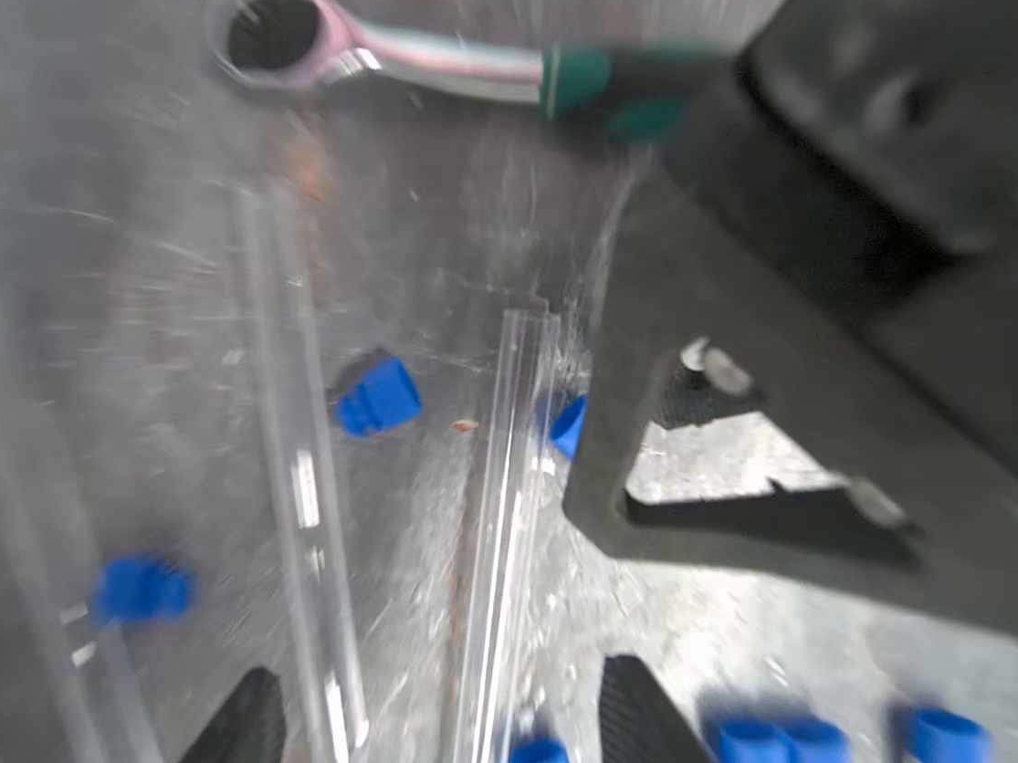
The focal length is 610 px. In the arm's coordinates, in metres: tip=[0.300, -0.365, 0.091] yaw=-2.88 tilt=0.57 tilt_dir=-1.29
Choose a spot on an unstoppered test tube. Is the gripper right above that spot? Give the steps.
Unstoppered test tube: pixel (489, 549)
Going straight down, the gripper lands at: (440, 586)
Offset right in the image ≈ 0.014 m
Offset up in the image ≈ 0.009 m
Image right, in the arm's axes = (cos(yaw), sin(yaw)) = (cos(-2.88), sin(-2.88)) = (-0.966, -0.259)
Image up, in the arm's axes = (-sin(yaw), cos(yaw)) = (0.259, -0.966)
Move = offset right × image right + offset up × image up = 0.014 × (-0.966, -0.259) + 0.009 × (0.259, -0.966) = (-0.011, -0.012) m
Goal = tip + move = (0.300, -0.365) + (-0.011, -0.012) = (0.289, -0.377) m
Length of the move = √((-0.011)² + (-0.012)²) = 0.016 m
Lined up (within 0.02 m)? 0.016 < 0.02, so yes
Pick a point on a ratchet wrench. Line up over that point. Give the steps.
Ratchet wrench: pixel (404, 58)
Going straight down, the gripper lands at: (440, 586)
Offset right in the image ≈ -0.009 m
Offset up in the image ≈ 0.134 m
Image right, in the arm's axes = (cos(yaw), sin(yaw)) = (cos(-2.88), sin(-2.88)) = (-0.966, -0.259)
Image up, in the arm's axes = (-sin(yaw), cos(yaw)) = (0.259, -0.966)
Move = offset right × image right + offset up × image up = -0.009 × (-0.966, -0.259) + 0.134 × (0.259, -0.966) = (0.043, -0.127) m
Goal = tip + move = (0.300, -0.365) + (0.043, -0.127) = (0.343, -0.492) m
Length of the move = √(0.043² + (-0.127)²) = 0.134 m
Lined up before moving (within 0.02 m)? 0.134 ≥ 0.02, so no
